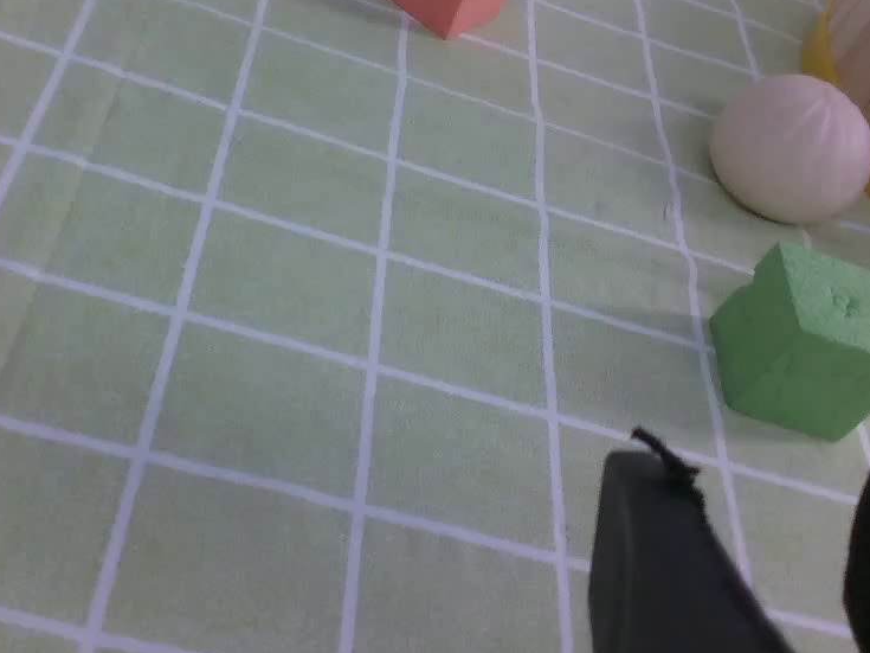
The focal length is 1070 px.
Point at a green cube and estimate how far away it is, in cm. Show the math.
Location: (814, 340)
Edges: (782, 427), (843, 261)
Apparent size = √((843 − 782)² + (427 − 261)²) = 177 px
Physical size ≈ 4.7 cm
Distance from the camera = focal length × physical size / apparent size = 1070 × 4.7 / 177 = 28.4 cm
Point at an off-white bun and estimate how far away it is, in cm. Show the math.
Location: (790, 148)
Edges: (727, 101), (859, 196)
Apparent size = √((859 − 727)² + (196 − 101)²) = 163 px
Physical size ≈ 5.1 cm
Distance from the camera = focal length × physical size / apparent size = 1070 × 5.1 / 163 = 33.5 cm
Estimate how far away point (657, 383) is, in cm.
28.4
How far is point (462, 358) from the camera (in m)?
0.266
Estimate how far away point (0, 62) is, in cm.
28.2
